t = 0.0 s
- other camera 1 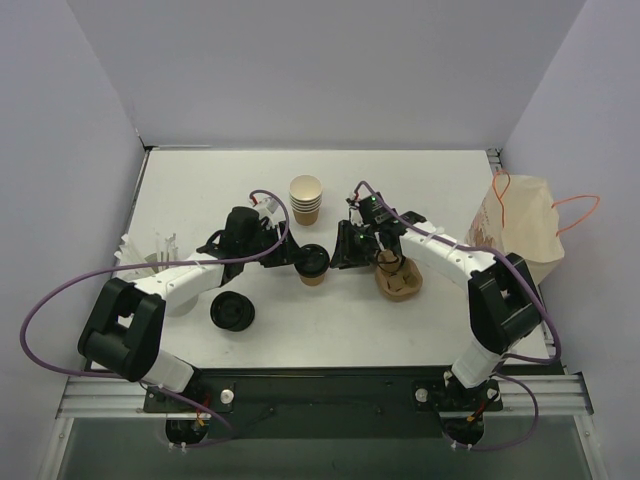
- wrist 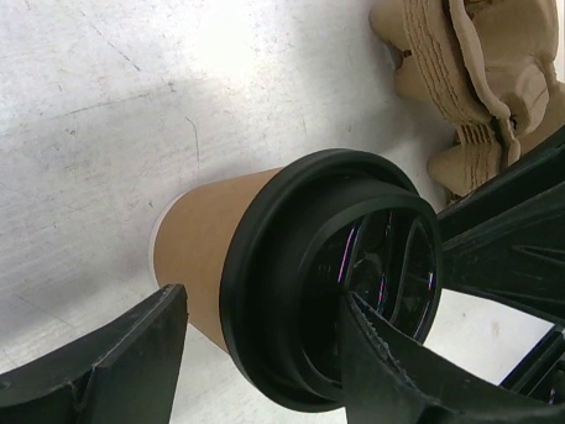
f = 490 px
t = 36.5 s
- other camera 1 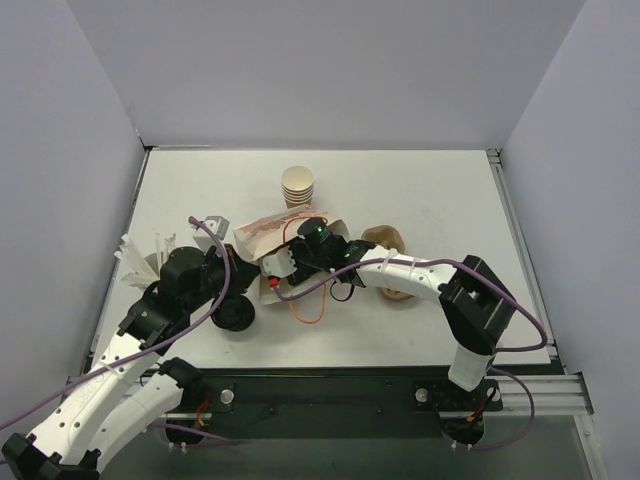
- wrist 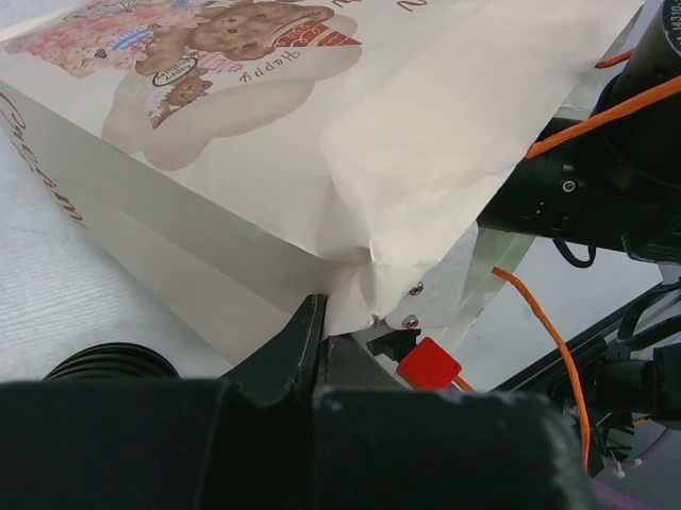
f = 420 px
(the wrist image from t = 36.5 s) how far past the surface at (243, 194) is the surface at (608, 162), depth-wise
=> 1.2 inches
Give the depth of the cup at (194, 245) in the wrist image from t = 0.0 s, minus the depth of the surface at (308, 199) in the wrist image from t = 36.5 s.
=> 2.1 inches
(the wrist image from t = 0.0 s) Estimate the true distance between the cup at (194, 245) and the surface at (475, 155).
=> 7.7 inches
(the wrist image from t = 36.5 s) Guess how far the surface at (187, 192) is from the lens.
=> 5.6 inches
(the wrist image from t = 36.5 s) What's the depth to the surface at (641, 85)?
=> 5.2 inches
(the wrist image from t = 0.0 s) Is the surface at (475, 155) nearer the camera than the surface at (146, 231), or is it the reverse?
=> the surface at (146, 231)
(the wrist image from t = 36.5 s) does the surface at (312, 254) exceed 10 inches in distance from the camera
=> nope
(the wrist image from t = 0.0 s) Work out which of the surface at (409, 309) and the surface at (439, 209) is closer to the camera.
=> the surface at (409, 309)
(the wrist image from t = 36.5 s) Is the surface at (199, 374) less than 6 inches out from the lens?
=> nope
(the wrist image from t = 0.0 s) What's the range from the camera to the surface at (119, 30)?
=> 8.1 inches
